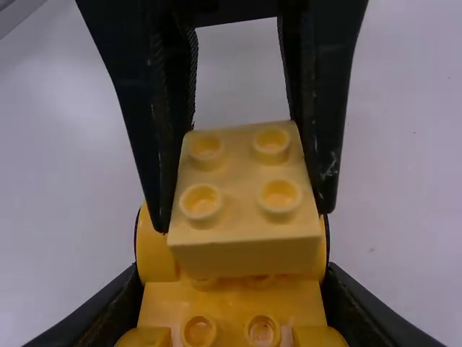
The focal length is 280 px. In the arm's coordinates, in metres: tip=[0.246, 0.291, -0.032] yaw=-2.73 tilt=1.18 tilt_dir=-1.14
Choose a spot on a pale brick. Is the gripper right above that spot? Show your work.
Pale brick: at (241, 195)
Where the gripper would land: (233, 280)
Gap right in the picture ~ 0.003 m
Gap up in the picture ~ 0.005 m
Picture right, in the arm's axes = (cos(yaw), sin(yaw)) = (cos(-2.73), sin(-2.73)) = (-0.916, -0.400)
Picture up, in the arm's axes = (-sin(yaw), cos(yaw)) = (0.400, -0.916)
Move = gap right * picture right + gap up * picture up = 0.003 * (-0.916, -0.400) + 0.005 * (0.400, -0.916) = (-0.001, -0.006) m
Goal = tip + move = (0.246, 0.291) + (-0.001, -0.006) = (0.245, 0.285) m
Distance to move = sqrt((-0.001)**2 + (-0.006)**2) = 0.006 m
Lined up (within 0.02 m)? 0.006 < 0.02, so yes
